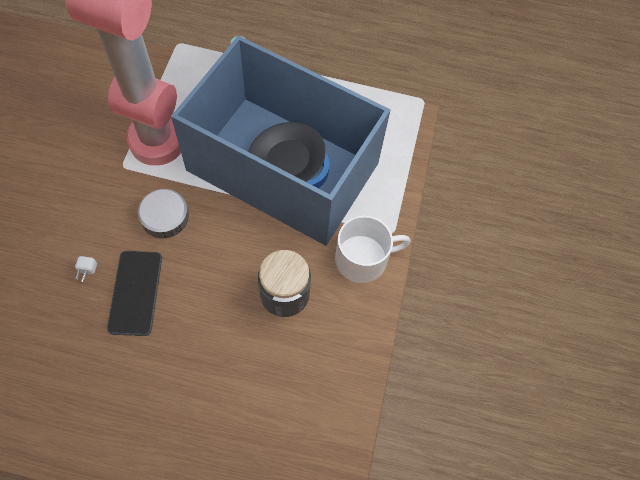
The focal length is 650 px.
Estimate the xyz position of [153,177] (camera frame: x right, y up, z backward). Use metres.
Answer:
(-0.307, 0.115, -1.205)

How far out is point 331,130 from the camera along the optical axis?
3.982 ft

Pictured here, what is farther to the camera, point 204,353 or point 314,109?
point 314,109

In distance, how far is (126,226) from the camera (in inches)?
45.70

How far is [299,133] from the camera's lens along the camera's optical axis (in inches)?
47.47

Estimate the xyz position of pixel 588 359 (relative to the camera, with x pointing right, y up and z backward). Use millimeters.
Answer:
(707, -315, -1720)

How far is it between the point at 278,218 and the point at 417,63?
115.5 cm

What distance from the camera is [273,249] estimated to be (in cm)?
115.3

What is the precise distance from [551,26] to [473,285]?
100.8 cm

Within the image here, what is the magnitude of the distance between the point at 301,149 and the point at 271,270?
10.88 inches

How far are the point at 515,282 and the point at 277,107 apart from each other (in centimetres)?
91.4

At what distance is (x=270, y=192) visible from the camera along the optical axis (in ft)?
3.603

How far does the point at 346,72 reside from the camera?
209.0 cm

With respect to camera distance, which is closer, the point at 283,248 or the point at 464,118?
the point at 283,248

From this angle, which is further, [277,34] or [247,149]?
[277,34]

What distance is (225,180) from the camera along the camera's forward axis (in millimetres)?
1155

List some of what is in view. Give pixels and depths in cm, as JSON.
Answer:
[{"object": "phone", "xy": [135, 293], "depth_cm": 110.0}, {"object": "can", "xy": [163, 213], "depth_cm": 113.5}]

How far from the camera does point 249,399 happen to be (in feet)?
3.415
